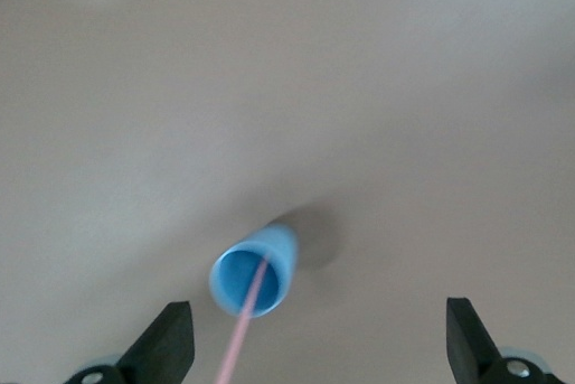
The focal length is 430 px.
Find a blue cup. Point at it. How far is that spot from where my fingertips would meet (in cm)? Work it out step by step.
Where the fingertips would meet: pixel (321, 307), depth ≈ 16.4 cm
Blue cup: pixel (273, 242), depth ≈ 48.6 cm
Ahead = object depth - fingertip depth = 48.6 - 16.4 = 32.2 cm
Right of the fingertips ≈ -7.5 cm
Down from the fingertips ≈ 4.4 cm
Total distance = √(ahead² + right² + down²) = √(32.2² + (-7.5)² + 4.4²) = 33.4 cm
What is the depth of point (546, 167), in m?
0.516
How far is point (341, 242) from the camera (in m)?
0.552
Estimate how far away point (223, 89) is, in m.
0.535
